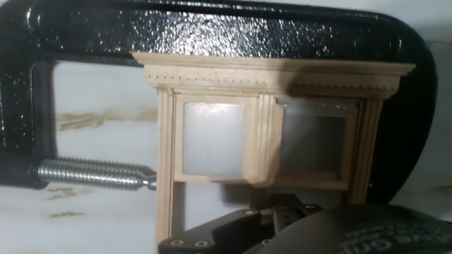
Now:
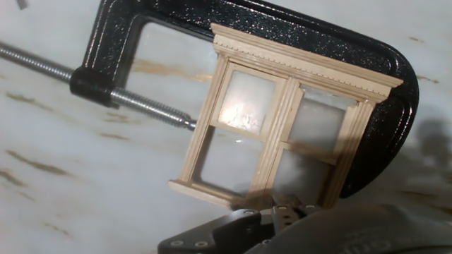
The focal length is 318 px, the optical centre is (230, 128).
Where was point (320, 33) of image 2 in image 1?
[285, 21]
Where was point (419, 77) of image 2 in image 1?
[432, 43]
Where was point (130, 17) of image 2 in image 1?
[27, 70]
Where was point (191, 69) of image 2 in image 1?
[132, 108]
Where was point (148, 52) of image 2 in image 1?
[68, 103]
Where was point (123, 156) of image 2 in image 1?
[84, 235]
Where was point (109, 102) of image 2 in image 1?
[38, 183]
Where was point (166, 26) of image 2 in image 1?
[81, 62]
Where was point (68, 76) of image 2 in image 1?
out of view
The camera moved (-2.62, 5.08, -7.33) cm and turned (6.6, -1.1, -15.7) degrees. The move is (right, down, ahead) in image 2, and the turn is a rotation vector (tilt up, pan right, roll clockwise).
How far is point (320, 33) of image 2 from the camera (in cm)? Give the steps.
Match in image 1: (285, 21)
Lens distortion: small
Corrected for the turn = (285, 21) rotated by (-6.6, 1.1, 15.7) degrees = (311, 79)
Parallax in y = 79 - 33 = 46 px
Pixels from centre = 79 - 128 = -49 px
Depth = (focal length * move down - pixels from centre * move ahead) / parallax = (318 * 5.08 - (-49) * (-7.33)) / 46 = (1615.44 - 359.17) / 46 = 1256.27 / 46 = 27.3 cm
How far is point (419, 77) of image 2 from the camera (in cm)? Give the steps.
Match in image 1: (432, 43)
Lens distortion: small
Corrected for the turn = (432, 43) rotated by (-6.6, 1.1, 15.7) degrees = (448, 138)
Parallax in y = 138 - 77 = 61 px
Pixels from centre = 138 - 128 = 10 px
Depth = (focal length * move down - pixels from centre * move ahead) / parallax = (318 * 5.08 - 10 * (-7.33)) / 61 = (1615.44 - (-73.3)) / 61 = 1688.74 / 61 = 27.7 cm
